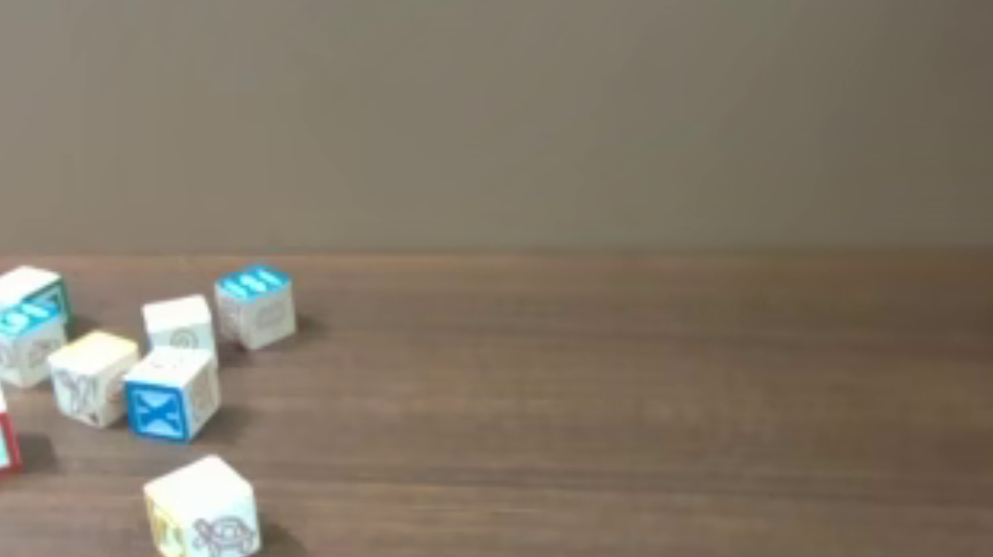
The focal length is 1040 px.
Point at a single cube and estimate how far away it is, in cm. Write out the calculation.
Pixel: (196, 523)
Opposite edges: (156, 540), (255, 495)
Size in the image = √((255 − 156)² + (540 − 495)²) = 109 px
Actual size ≈ 4.1 cm
Depth = focal length × actual size ÷ size in the image = 1040 × 4.1 ÷ 109 = 39.1 cm
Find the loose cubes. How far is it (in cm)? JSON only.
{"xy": [27, 353], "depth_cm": 50.4}
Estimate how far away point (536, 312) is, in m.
0.565
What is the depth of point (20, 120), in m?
0.629
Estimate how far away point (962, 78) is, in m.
0.588
